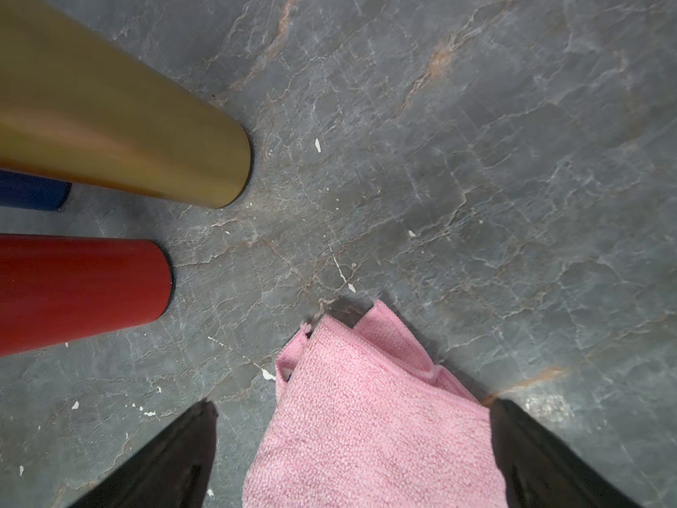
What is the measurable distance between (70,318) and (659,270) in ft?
1.033

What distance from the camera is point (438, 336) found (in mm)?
160

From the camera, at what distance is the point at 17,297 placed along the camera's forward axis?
15.7cm

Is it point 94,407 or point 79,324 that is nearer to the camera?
point 79,324

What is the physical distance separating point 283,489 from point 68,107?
0.197 meters

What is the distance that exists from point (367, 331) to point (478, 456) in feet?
0.265

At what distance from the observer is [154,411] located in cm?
24.5

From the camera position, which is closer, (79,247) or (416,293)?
(416,293)

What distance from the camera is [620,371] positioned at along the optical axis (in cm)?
12.8

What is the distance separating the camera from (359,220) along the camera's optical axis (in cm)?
17.8

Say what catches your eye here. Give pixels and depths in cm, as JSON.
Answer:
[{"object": "pink cloth", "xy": [374, 422], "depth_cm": 15.3}]

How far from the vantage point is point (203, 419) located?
8.5 centimetres

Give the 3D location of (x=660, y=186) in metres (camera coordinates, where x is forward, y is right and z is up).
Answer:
(0.123, 0.149, 0.029)

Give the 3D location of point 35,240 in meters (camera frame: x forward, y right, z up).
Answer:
(0.174, -0.175, 0.007)

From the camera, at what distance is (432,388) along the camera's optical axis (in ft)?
0.476

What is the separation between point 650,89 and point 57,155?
260 mm

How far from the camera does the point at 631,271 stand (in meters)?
0.127

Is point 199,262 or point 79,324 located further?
point 199,262
